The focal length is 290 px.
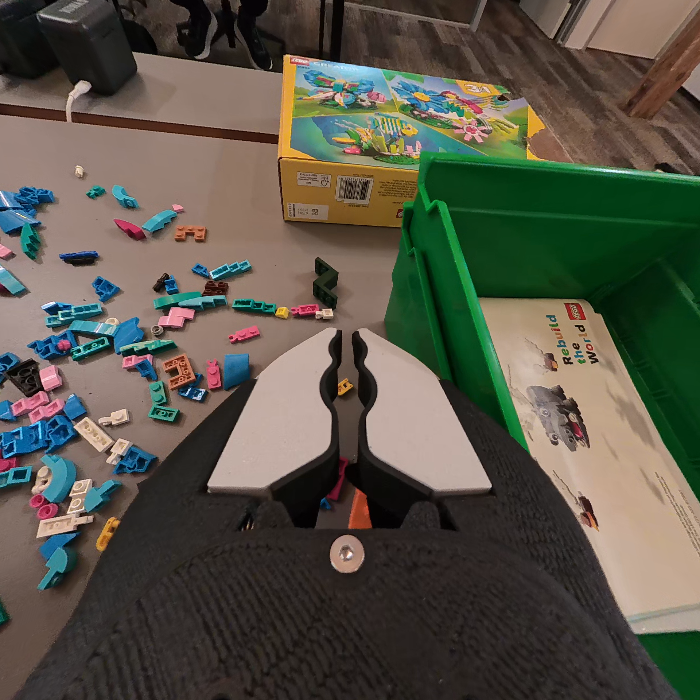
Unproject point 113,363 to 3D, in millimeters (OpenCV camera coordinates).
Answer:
(-162, 9, 201)

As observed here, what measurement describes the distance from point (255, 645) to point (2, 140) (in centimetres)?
46.9

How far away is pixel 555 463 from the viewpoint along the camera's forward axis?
0.18 meters

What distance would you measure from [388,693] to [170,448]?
187mm

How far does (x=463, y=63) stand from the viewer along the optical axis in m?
2.38

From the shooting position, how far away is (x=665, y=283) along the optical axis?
0.21 meters

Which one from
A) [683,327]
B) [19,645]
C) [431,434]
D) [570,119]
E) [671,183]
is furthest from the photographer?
[570,119]

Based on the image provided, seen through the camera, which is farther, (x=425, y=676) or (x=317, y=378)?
(x=317, y=378)

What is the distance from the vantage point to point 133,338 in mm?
204

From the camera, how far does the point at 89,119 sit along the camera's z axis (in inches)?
12.53

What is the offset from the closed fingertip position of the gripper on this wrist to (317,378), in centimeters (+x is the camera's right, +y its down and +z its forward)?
(-1.0, 1.8, -4.9)

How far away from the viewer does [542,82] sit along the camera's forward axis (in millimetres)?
2419

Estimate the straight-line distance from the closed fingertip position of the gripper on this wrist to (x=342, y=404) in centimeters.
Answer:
8.1

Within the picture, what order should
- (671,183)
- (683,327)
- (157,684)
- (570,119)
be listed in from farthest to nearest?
(570,119) → (683,327) → (671,183) → (157,684)

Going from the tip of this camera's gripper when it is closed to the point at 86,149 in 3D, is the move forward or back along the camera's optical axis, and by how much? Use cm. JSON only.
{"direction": "forward", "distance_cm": 14.9}

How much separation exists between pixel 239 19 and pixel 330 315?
2.34m

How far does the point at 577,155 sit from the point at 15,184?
8.868 feet

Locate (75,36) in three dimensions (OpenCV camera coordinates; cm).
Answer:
(-27.4, -31.3, 29.3)

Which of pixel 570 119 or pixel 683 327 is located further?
pixel 570 119

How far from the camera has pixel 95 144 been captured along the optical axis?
0.30m

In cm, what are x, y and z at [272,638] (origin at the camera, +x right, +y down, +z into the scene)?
(-1.1, 4.0, 4.1)

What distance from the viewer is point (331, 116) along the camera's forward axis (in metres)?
0.27

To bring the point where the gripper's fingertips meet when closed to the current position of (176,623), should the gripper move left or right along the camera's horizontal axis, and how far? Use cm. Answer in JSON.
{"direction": "left", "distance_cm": 2.4}

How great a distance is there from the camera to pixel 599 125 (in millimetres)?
2194

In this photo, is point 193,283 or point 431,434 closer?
point 431,434

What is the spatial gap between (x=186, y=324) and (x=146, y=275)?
5.9 cm

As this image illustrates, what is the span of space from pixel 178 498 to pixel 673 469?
27.2 centimetres
